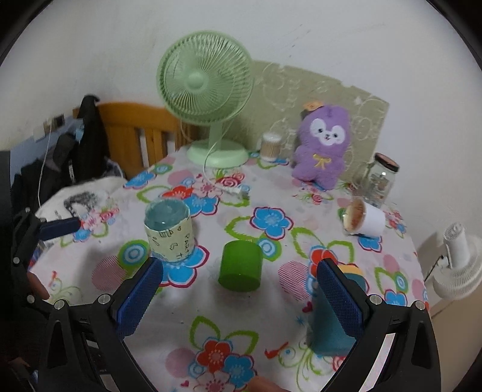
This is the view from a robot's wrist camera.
(1) Tell me whether the white cup at x=362, y=218 is left or right of the green desk fan at x=205, y=78 in the image. Format: JSON
Solution: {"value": "right"}
(2) If you use the small bright green plastic cup at x=241, y=261 as a reference, is the white cup at x=362, y=218 on the left or the right in the photo? Format: JSON
Solution: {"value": "right"}
(3) Is the width of the small bright green plastic cup at x=241, y=261 over 4 in? Format: JSON
Solution: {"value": false}
(4) If someone slid the green desk fan at x=205, y=78 over to the small bright green plastic cup at x=241, y=261, would it travel up or down in the frame? Format: JSON
Solution: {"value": "down"}
(5) vertically in the picture, does the green desk fan at x=205, y=78 go down or up to reach the white cup at x=362, y=218? Format: JSON
Solution: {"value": "down"}
